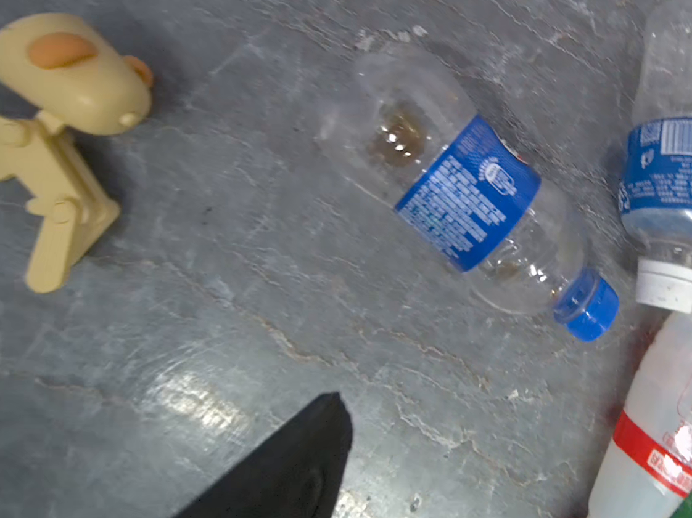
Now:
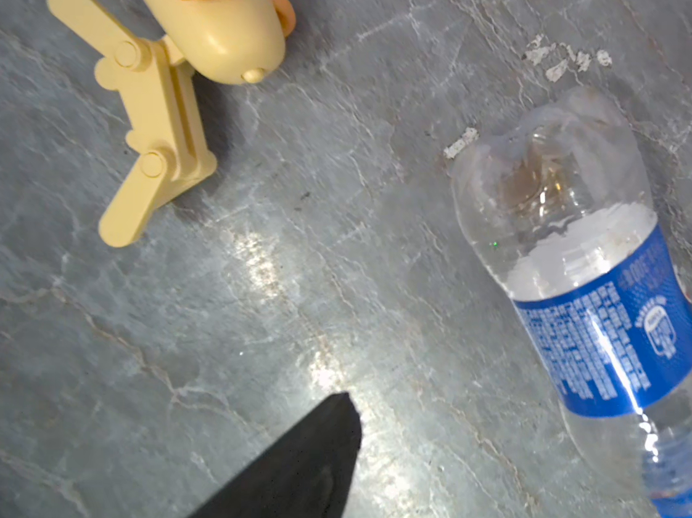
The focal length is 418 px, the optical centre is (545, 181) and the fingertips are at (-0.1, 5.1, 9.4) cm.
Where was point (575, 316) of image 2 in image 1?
[436, 189]
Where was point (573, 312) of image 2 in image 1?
[433, 186]
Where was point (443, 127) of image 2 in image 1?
[308, 121]
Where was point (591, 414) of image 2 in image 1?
[478, 259]
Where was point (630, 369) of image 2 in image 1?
[488, 211]
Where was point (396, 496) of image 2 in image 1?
[369, 420]
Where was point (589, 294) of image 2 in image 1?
[438, 169]
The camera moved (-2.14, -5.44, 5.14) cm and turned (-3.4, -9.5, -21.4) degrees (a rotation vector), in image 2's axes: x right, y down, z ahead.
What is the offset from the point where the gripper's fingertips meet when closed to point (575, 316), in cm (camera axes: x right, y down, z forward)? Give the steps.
Same point in image 1: (436, 189)
Lens distortion: small
Corrected for the turn = (436, 189) rotated by (3.4, 9.5, 21.4) degrees = (515, 138)
Parallax in y = 138 - 316 = -178 px
Pixels from centre = 138 - 181 = -43 px
Depth = (focal length · move down - pixels from centre · move ahead) / parallax = (418 · (-5.44) - (-43) · 5.14) / (-178) = (-2273.92 - (-221.02)) / (-178) = -2052.9 / (-178) = 11.5 cm
Right of the camera ≈ 0.8 cm
Down from the camera ≈ 3.5 cm
From the fingertips = (right, down, depth) - fingertips = (0.8, 3.5, 11.5) - (-0.1, 5.1, 9.4) = (0.9, -1.6, 2.1) cm
Would the fingertips close on that exact spot? no
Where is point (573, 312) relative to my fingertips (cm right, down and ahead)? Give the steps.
Same point in image 1: (433, 186)
Lens distortion: small
Corrected for the turn = (433, 186) rotated by (3.4, 9.5, 21.4) degrees = (513, 134)
Parallax in y = 134 - 312 = -178 px
Pixels from centre = 134 - 181 = -47 px
Depth = (focal length · move down - pixels from centre · move ahead) / parallax = (418 · (-5.44) - (-47) · 5.14) / (-178) = (-2273.92 - (-241.58)) / (-178) = -2032.34 / (-178) = 11.4 cm
Right of the camera ≈ 0.8 cm
Down from the camera ≈ 3.3 cm
From the fingertips = (right, down, depth) - fingertips = (0.8, 3.3, 11.4) - (-0.1, 5.1, 9.4) = (0.9, -1.8, 2.0) cm
Would the fingertips close on that exact spot? no
